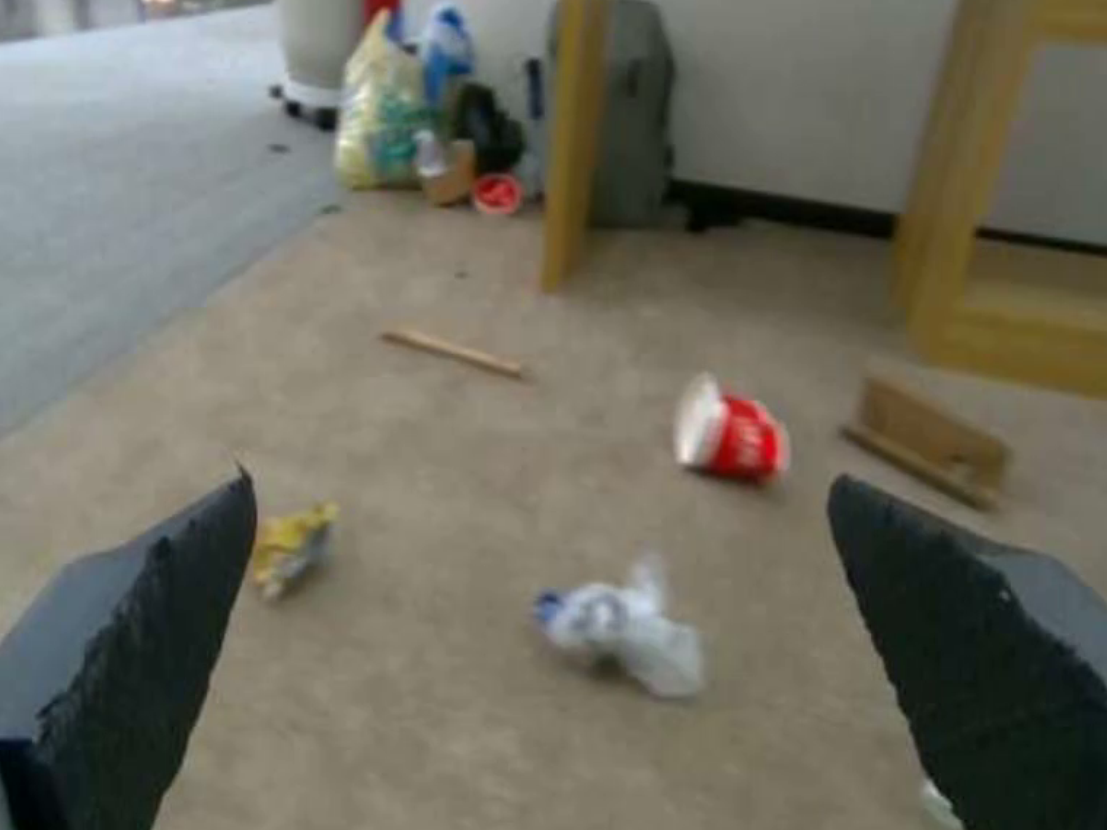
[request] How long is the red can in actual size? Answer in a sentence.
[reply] The maximum extent of the red can is roughly 14.4 cm.
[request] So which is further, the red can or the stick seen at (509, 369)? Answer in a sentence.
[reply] Given the red can and the stick seen at (509, 369), the farther one from the lens is the stick.
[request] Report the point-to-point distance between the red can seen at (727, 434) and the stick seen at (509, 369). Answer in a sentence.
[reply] The Euclidean distance from the red can seen at (727, 434) to the stick seen at (509, 369) measures 34.8 cm.
